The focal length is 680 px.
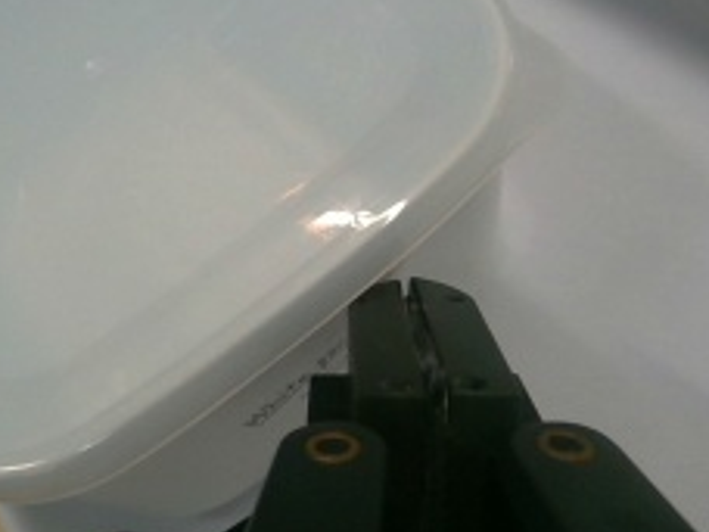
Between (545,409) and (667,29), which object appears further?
(667,29)

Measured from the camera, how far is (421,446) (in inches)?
3.10

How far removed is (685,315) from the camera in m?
0.142

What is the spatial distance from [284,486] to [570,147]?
0.128 metres

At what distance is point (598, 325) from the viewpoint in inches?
5.72

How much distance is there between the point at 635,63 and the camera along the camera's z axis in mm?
174

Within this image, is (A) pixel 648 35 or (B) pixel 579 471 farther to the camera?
(A) pixel 648 35

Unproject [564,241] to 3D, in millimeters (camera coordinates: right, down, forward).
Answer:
(48, -6, 156)

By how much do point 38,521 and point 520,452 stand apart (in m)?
0.127

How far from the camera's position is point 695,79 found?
0.168 metres

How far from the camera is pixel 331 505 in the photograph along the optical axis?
0.203 feet

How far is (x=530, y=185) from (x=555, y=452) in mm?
105

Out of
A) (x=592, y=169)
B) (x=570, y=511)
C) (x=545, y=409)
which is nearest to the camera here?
(x=570, y=511)

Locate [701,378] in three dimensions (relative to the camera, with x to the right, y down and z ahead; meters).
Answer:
(0.070, 0.023, 0.136)

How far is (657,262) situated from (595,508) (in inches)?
4.01

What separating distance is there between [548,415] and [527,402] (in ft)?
0.203

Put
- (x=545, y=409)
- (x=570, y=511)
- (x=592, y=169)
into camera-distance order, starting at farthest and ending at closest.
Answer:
1. (x=592, y=169)
2. (x=545, y=409)
3. (x=570, y=511)

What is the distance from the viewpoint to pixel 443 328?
9.6 centimetres

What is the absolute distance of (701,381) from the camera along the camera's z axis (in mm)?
136

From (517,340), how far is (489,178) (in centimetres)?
4.1

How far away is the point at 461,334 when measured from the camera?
0.094m

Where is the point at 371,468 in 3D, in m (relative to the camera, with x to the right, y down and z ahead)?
(0.002, 0.020, 0.067)
